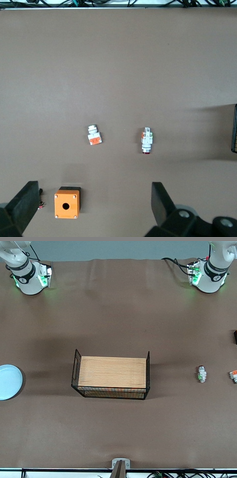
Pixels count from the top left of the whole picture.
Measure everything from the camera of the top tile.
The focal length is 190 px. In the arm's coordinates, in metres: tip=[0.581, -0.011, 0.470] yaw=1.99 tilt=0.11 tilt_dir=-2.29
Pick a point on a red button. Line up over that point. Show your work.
Red button: at (146, 141)
Spot straight below the gripper: (111, 141)
Gap right in the image ~ 0.112 m
Gap up in the image ~ 0.003 m
Image right, in the arm's axes = (cos(yaw), sin(yaw)) = (cos(1.99), sin(1.99)) = (-0.407, 0.913)
Image up, in the arm's axes = (-sin(yaw), cos(yaw)) = (-0.913, -0.407)
Move = gap right * image right + gap up * image up = 0.112 * (-0.407, 0.913) + 0.003 * (-0.913, -0.407) = (-0.048, 0.101) m
Goal = tip + move = (0.581, -0.011) + (-0.048, 0.101) = (0.533, 0.090) m
Distance to move = sqrt((-0.048)**2 + 0.101**2) = 0.112 m
Lined up before the move (within 0.02 m)? 0.112 >= 0.02, so no
